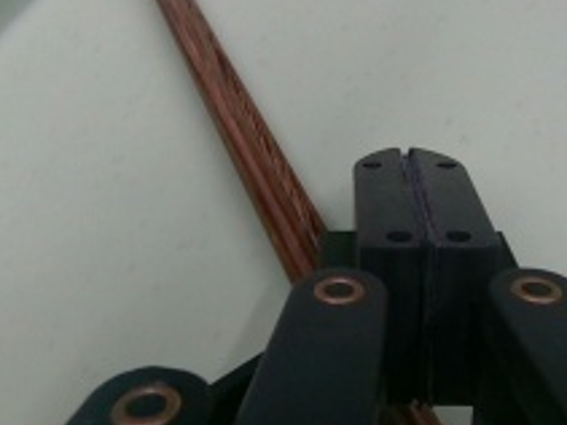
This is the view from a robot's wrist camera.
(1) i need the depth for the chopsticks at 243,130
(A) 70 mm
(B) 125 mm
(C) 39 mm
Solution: B
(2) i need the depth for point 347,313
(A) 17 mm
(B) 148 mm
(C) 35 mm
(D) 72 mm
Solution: D
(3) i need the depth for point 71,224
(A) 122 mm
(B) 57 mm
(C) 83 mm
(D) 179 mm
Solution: A
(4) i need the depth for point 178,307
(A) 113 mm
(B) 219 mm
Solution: A
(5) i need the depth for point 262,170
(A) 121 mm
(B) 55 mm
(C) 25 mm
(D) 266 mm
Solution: A
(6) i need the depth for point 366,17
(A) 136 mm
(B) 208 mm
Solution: A
